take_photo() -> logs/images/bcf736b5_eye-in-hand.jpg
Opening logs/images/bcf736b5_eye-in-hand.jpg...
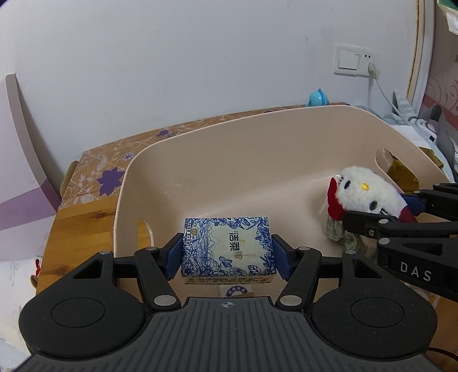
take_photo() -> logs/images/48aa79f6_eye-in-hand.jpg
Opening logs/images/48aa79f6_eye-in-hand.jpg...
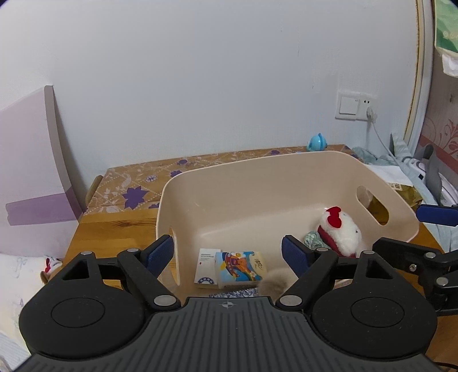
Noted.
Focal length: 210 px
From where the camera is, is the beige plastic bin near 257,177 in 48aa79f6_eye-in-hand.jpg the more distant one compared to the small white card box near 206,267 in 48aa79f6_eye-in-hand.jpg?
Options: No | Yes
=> Yes
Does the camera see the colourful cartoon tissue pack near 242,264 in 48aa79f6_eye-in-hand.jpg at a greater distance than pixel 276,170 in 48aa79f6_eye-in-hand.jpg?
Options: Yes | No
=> No
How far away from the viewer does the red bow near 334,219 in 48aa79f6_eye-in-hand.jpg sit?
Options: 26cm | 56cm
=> 26cm
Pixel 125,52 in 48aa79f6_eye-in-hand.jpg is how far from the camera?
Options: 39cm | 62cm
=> 39cm
